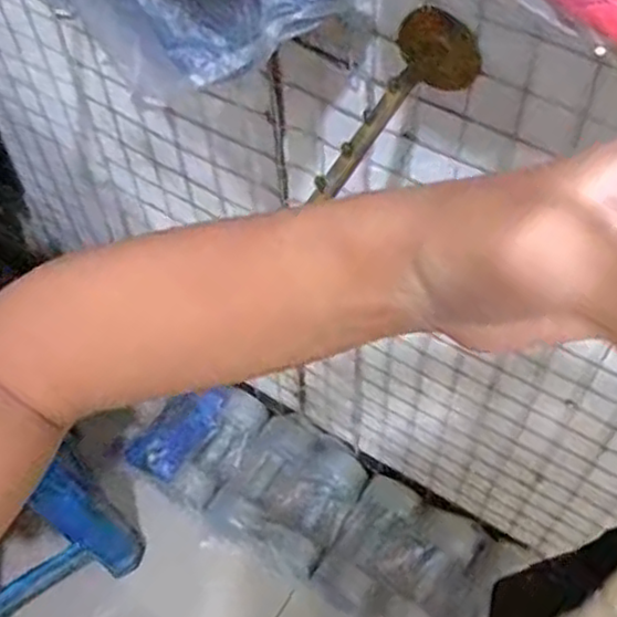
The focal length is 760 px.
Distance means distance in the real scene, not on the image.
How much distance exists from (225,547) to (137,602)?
179 mm

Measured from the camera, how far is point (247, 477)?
141.4 centimetres

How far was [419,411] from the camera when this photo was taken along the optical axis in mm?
1117

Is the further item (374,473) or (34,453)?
(374,473)

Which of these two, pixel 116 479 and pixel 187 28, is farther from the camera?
pixel 116 479

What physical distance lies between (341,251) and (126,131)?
0.898m

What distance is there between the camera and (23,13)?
3.135 ft

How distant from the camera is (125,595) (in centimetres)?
139.5

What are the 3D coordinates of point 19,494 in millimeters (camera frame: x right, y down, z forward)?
(-107, 69, 297)

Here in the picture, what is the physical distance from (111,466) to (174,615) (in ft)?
0.916

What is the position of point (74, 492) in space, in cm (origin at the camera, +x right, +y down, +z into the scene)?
(-39.6, 31.2, 135.8)

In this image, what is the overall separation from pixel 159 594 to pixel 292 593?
245mm

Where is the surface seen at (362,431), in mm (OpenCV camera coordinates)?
(97, 212, 1332)

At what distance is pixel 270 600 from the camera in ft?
4.326

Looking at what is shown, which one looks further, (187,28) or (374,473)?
(374,473)

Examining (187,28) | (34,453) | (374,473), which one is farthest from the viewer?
(374,473)

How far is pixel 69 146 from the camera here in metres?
1.174

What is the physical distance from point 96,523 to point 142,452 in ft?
0.458

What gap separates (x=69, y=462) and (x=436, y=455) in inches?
24.85

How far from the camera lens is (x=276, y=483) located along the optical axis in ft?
4.615

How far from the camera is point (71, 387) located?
11.44 inches

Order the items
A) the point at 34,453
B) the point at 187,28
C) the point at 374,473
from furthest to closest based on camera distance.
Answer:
the point at 374,473, the point at 187,28, the point at 34,453

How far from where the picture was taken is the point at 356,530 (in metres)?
1.339
